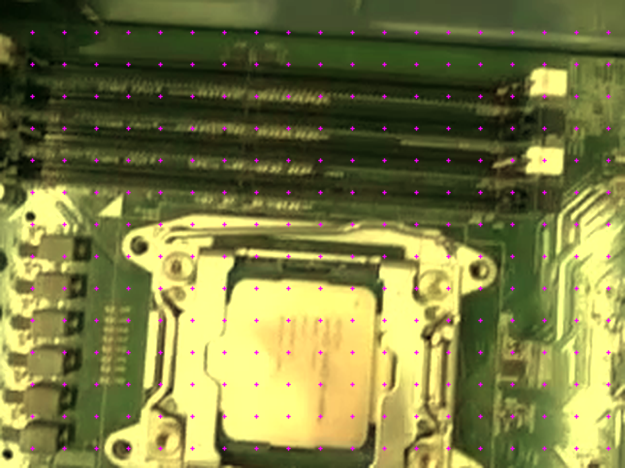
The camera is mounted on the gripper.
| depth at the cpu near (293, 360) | 0.204 meters |
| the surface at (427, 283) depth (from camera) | 0.207 meters |
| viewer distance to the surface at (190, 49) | 0.216 meters |
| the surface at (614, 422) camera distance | 0.212 meters |
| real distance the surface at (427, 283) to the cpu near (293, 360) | 0.041 meters |
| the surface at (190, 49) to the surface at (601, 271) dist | 0.130 meters |
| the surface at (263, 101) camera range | 0.214 meters |
